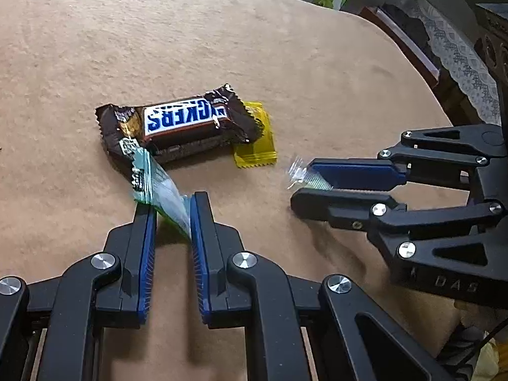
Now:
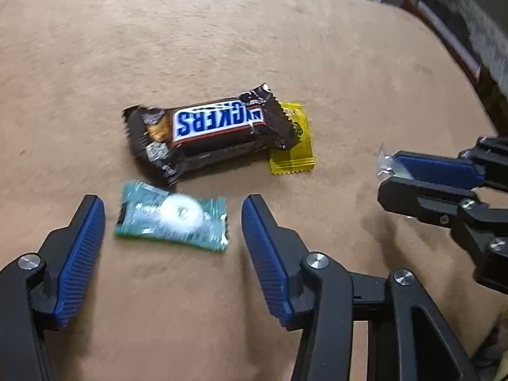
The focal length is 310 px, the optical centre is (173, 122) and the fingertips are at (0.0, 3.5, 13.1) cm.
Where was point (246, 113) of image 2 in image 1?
[211, 110]
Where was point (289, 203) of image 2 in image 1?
[256, 194]
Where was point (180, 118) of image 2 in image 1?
[150, 114]
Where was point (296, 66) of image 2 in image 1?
[257, 69]
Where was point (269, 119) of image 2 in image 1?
[232, 116]
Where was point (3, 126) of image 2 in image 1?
out of view
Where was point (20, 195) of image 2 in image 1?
[0, 191]
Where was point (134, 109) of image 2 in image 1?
[106, 107]
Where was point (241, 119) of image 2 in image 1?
[206, 115]
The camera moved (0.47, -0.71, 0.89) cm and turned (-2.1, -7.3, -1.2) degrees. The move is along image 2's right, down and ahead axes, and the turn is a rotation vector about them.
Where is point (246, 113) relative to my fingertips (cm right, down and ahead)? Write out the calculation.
Same point in image 1: (211, 110)
Lens distortion: small
Corrected for the turn = (211, 110) rotated by (2.1, 7.3, 1.2) degrees = (252, 99)
Parallax in y = 99 - 113 = -14 px
Pixels from centre = 99 - 122 = -23 px
Depth = (focal length · move down - pixels from centre · move ahead) / parallax = (310 · (-0.71) - (-23) · 0.89) / (-14) = (-220.1 - (-20.47)) / (-14) = -199.63 / (-14) = 14.3 cm
Right of the camera = (x - centre x) · depth / focal length = (246 - 173) · 14.3 / 310 = 3.4 cm
Down from the camera = (y - centre y) · depth / focal length = (113 - 122) · 14.3 / 310 = -0.4 cm
Offset = (right, down, depth) - fingertips = (3.4, -0.4, 14.3) - (0.0, 3.5, 13.1) = (3.4, -3.9, 1.2) cm
Would the fingertips close on that exact spot? no
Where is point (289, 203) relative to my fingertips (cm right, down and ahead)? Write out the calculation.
Same point in image 1: (256, 194)
Lens distortion: too large to triangulate
Estimated depth ≈ 14.3 cm
Right of the camera ≈ 5.8 cm
Down from the camera ≈ 4.0 cm
Offset = (right, down, depth) - fingertips = (5.8, 4.0, 14.3) - (0.0, 3.5, 13.1) = (5.8, 0.5, 1.2) cm
Would the fingertips close on that exact spot? no
